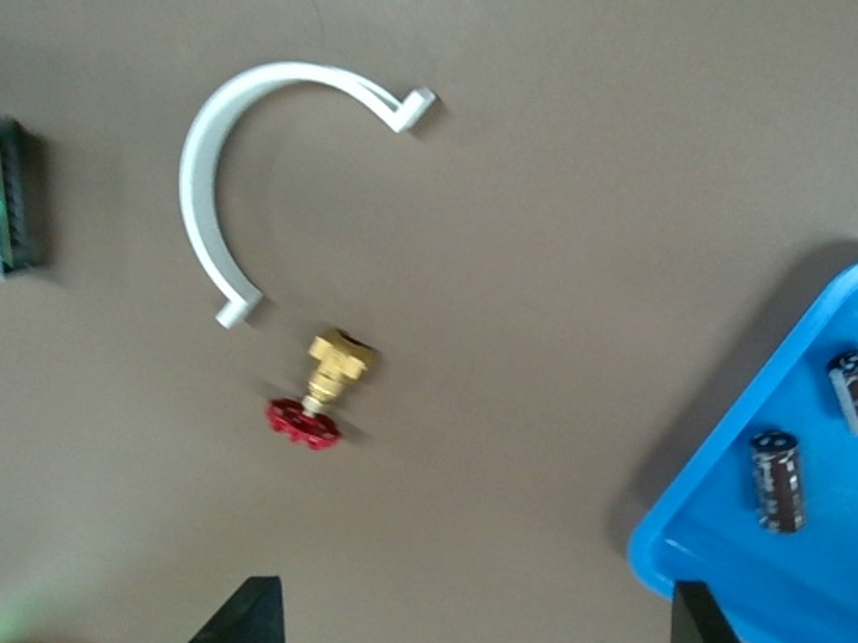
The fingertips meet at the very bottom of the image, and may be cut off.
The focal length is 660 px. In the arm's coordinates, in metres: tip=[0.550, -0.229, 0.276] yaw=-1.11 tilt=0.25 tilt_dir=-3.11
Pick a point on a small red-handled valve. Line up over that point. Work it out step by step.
Small red-handled valve: at (318, 398)
Spot straight below the gripper: (547, 327)
Gap right in the picture ≈ -0.150 m
Gap up in the picture ≈ -0.043 m
Picture right, in the arm's axes = (cos(yaw), sin(yaw)) = (cos(-1.11), sin(-1.11)) = (0.445, -0.896)
Picture up, in the arm's axes = (-sin(yaw), cos(yaw)) = (0.896, 0.445)
Move = gap right × picture right + gap up × picture up = -0.150 × (0.445, -0.896) + (-0.043) × (0.896, 0.445) = (-0.105, 0.115) m
Goal = tip + move = (0.550, -0.229) + (-0.105, 0.115) = (0.445, -0.114) m
Distance to move = √((-0.105)² + 0.115²) = 0.156 m
Lined up before moving (within 0.02 m)? 0.156 ≥ 0.02, so no
